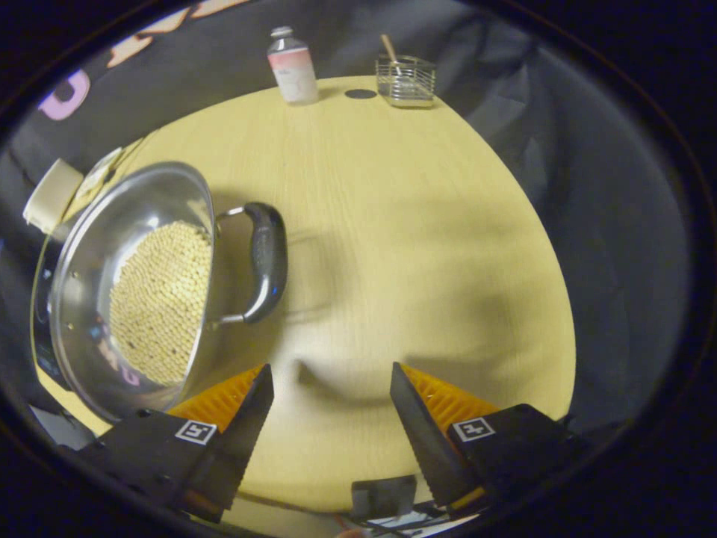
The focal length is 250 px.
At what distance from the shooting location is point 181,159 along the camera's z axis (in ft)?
0.899

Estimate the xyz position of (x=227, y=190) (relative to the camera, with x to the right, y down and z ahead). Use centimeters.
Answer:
(-14.9, -10.5, 23.5)

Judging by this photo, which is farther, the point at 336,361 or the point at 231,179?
the point at 231,179

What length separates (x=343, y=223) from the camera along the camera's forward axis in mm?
212

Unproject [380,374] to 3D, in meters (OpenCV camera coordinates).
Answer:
(0.018, 0.089, 0.163)

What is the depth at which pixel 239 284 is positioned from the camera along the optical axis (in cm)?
19.1

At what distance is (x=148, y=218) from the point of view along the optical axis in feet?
0.627

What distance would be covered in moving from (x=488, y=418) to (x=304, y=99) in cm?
46.2

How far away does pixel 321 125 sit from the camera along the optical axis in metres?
0.277

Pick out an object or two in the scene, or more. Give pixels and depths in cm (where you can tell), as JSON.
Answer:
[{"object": "bottle", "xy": [293, 56]}, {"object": "wooden table", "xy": [390, 224], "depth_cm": 21.1}, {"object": "wire holder", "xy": [407, 75]}, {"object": "stainless pot", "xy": [133, 280], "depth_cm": 18.7}]

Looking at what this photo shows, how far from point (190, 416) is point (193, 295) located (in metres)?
0.151

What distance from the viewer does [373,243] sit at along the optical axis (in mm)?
204

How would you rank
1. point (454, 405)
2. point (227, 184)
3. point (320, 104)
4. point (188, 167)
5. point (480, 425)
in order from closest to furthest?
point (480, 425), point (454, 405), point (188, 167), point (227, 184), point (320, 104)

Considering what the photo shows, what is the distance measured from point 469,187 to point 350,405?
26.0 centimetres

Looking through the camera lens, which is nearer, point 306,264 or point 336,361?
point 336,361

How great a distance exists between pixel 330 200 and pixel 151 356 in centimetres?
25.8

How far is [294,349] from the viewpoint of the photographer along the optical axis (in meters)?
0.170

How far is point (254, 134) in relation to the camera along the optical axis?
27.9 cm
